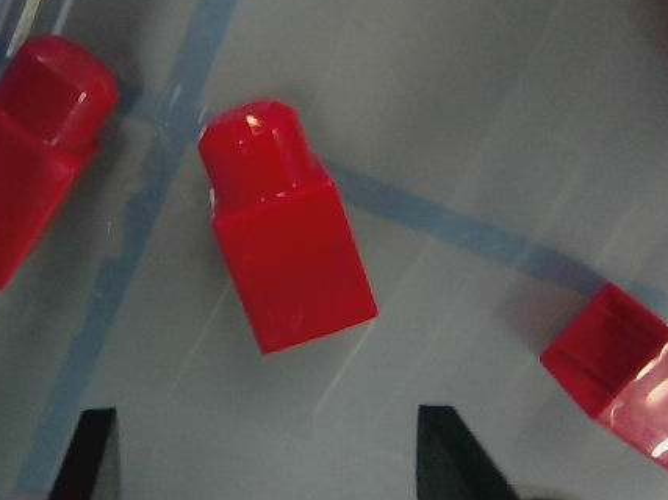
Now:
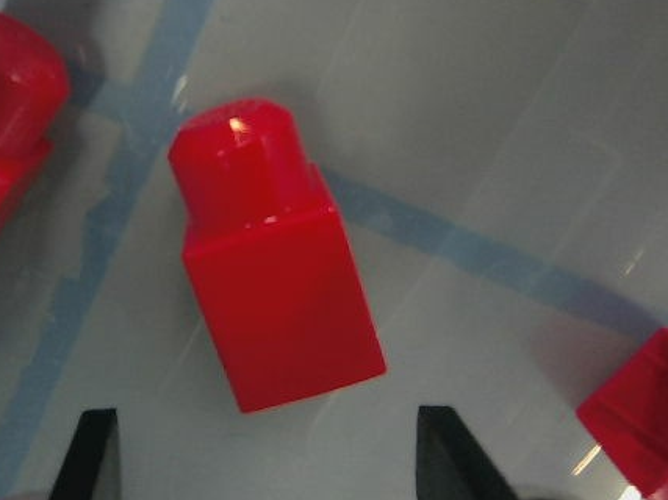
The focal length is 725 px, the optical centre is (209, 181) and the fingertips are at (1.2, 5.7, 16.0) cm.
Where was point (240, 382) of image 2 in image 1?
[260, 327]
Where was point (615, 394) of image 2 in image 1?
[571, 341]
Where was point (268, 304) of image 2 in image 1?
[282, 262]
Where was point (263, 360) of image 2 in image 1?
[279, 307]
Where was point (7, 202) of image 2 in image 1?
[70, 187]
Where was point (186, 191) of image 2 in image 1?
[213, 174]
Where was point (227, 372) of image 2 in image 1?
[251, 318]
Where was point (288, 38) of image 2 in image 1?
[290, 52]
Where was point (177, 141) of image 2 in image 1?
[205, 134]
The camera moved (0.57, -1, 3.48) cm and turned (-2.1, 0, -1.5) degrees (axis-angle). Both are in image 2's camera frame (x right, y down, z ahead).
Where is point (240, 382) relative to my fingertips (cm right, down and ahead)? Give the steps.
Match in image 1: (260, 327)
Lens distortion: small
Corrected for the turn = (260, 327) rotated by (2.1, 0, 1.5) degrees = (256, 301)
Parallax in y = 301 - 382 = -81 px
Pixels from centre = 301 - 181 = 120 px
Depth = (focal length * move down - pixels from centre * move ahead) / parallax = (725 * (-1) - 120 * 3.48) / (-81) = (-725 - 417.6) / (-81) = -1142.6 / (-81) = 14.1 cm
Right of the camera = (x - centre x) * depth / focal length = (240 - 209) * 14.1 / 725 = 0.6 cm
Down from the camera = (y - centre y) * depth / focal length = (382 - 181) * 14.1 / 725 = 3.9 cm
Offset = (right, down, depth) - fingertips = (0.6, 3.9, 14.1) - (1.2, 5.7, 16.0) = (-0.6, -1.8, -1.9) cm
Between the fingers? no
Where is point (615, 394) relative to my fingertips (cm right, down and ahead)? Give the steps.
Match in image 1: (571, 341)
Lens distortion: small
Corrected for the turn = (571, 341) rotated by (2.1, 0, 1.5) degrees = (564, 323)
Parallax in y = 323 - 394 = -71 px
Pixels from centre = 323 - 181 = 142 px
Depth = (focal length * move down - pixels from centre * move ahead) / parallax = (725 * (-1) - 142 * 3.48) / (-71) = (-725 - 494.16) / (-71) = -1219.16 / (-71) = 17.2 cm
Right of the camera = (x - centre x) * depth / focal length = (615 - 209) * 17.2 / 725 = 9.6 cm
Down from the camera = (y - centre y) * depth / focal length = (394 - 181) * 17.2 / 725 = 5.1 cm
Offset = (right, down, depth) - fingertips = (9.6, 5.1, 17.2) - (1.2, 5.7, 16.0) = (8.4, -0.6, 1.2) cm
Between the fingers? no
